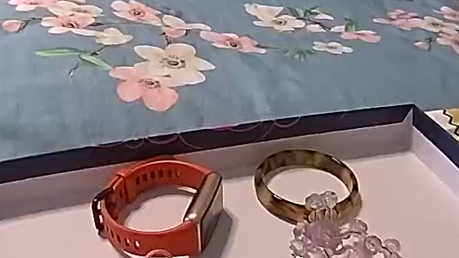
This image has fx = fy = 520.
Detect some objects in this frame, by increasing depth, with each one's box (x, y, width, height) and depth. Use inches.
- orange smartwatch: [92, 158, 130, 100]; 9.9 in
- brown bangle: [255, 149, 106, 75]; 11.3 in

